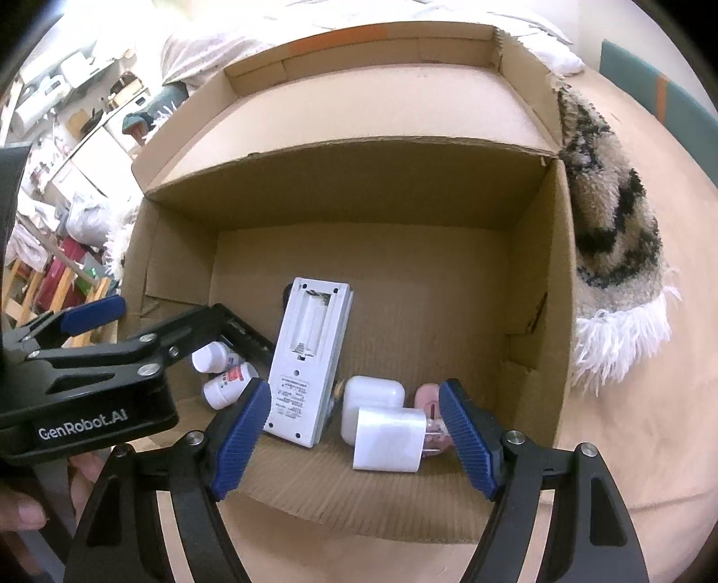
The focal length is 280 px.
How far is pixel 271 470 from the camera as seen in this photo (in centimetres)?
14.2

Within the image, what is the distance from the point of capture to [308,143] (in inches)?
4.61

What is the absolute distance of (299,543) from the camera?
0.530ft

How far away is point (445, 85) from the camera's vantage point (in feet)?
0.429

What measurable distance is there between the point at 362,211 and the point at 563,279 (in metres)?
0.143

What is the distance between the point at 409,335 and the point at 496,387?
76 mm

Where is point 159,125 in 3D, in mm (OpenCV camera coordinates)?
(-214, -201, 188)

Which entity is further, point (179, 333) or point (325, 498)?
point (325, 498)

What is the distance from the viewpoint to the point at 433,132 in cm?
10.3

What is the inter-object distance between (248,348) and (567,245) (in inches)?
8.81

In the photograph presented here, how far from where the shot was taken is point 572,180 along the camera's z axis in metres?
0.148

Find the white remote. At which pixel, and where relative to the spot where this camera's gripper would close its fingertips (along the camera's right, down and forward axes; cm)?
(309, 363), offset (-3.4, 0.0, 6.0)

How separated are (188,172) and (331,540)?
28.9 centimetres

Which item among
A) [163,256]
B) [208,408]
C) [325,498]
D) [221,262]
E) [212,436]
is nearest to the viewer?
[212,436]

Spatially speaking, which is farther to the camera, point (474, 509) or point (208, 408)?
point (208, 408)

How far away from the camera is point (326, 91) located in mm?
156

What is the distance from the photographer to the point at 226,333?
0.219m

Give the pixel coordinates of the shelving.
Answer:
(88,76)

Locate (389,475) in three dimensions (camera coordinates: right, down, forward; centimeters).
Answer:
(2.0, 10.3, 15.1)
